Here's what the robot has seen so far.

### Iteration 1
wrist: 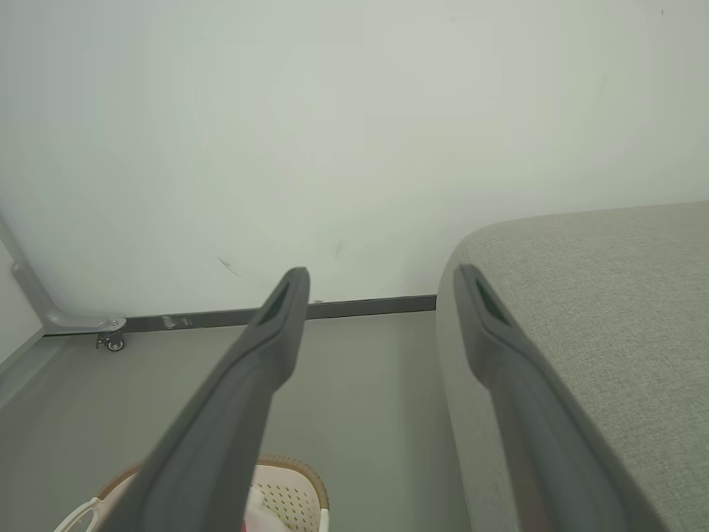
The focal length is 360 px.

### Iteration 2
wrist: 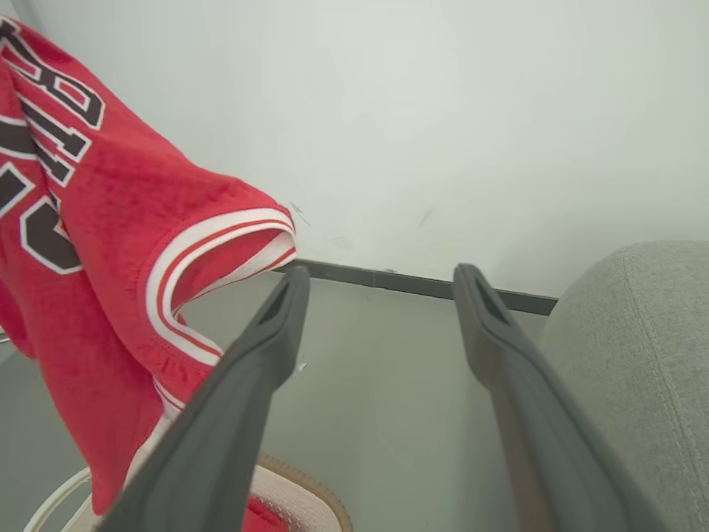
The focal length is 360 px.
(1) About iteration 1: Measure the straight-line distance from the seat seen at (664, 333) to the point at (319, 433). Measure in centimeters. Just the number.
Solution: 53.2
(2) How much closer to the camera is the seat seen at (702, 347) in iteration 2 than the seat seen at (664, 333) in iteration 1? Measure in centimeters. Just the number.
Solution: 4.1
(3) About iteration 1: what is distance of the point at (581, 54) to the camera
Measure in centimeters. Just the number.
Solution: 56.7
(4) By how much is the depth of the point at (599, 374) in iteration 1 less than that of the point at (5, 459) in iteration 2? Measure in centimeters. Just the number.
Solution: 30.9
